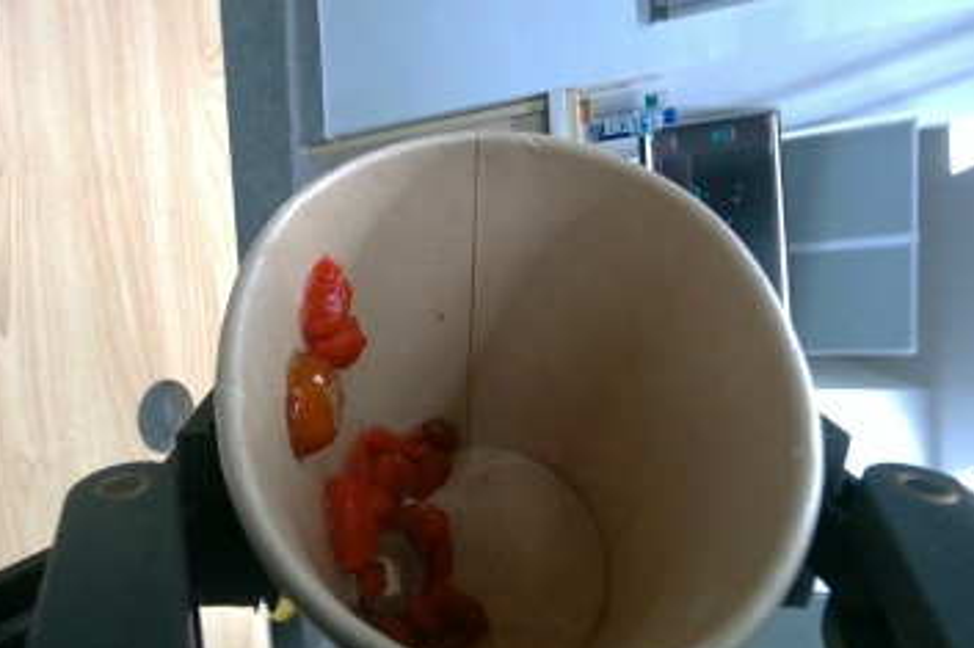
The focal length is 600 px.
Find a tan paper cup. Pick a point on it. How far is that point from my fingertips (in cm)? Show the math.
Where the fingertips would meet: pixel (478, 365), depth ≈ 11.2 cm
Tan paper cup: pixel (564, 307), depth ≈ 12.3 cm
Ahead = object depth - fingertip depth = 12.3 - 11.2 = 1.1 cm
Right of the fingertips ≈ 1.8 cm
Down from the fingertips ≈ -1.1 cm
Straight-line distance = sqrt(ahead^2 + right^2 + down^2) = sqrt(1.1^2 + 1.8^2 + (-1.1)^2) = 2.4 cm
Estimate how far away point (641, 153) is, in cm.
171.6
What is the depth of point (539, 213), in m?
0.11
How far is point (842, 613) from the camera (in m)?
0.07
